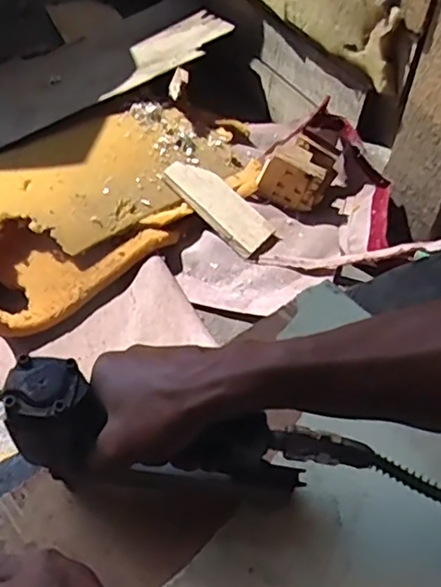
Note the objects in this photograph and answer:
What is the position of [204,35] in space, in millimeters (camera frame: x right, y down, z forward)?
(-28, -440, 971)

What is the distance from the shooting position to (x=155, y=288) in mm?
759

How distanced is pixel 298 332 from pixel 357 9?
43.4cm

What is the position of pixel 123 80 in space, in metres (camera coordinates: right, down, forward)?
(-0.157, -0.346, 0.917)

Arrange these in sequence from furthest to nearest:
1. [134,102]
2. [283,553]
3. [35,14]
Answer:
[35,14] → [134,102] → [283,553]

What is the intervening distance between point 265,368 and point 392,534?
20.9 cm

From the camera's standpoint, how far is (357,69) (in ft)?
2.581

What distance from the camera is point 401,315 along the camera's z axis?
13.78 inches

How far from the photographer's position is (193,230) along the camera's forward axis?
85.4 cm

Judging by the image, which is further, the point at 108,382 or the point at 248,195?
the point at 248,195

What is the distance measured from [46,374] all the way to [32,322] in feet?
1.263

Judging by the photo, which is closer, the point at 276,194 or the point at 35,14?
the point at 276,194

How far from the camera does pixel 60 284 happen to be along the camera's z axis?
762 mm

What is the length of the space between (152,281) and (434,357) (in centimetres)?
48.9

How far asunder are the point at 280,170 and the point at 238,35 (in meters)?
0.293

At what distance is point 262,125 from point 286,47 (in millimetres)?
136

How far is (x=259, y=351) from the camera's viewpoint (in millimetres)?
349

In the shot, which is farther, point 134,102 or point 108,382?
point 134,102

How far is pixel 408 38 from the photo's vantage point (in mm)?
706

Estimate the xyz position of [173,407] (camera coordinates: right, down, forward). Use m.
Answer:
(-0.028, 0.067, 0.344)

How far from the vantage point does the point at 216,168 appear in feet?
2.898

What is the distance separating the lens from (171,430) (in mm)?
350

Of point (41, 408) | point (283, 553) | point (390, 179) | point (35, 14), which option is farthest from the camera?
point (35, 14)
